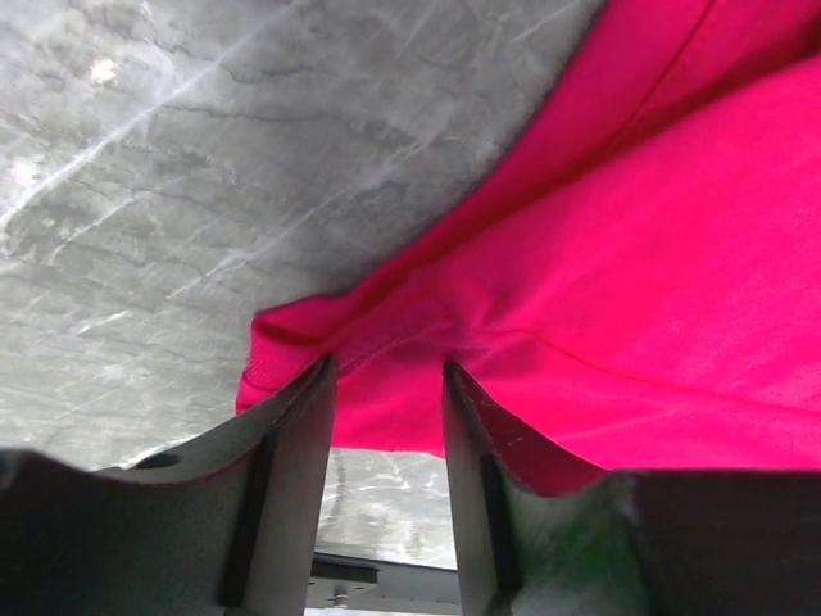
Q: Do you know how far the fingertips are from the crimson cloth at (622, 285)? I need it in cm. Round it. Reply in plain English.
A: approx 7 cm
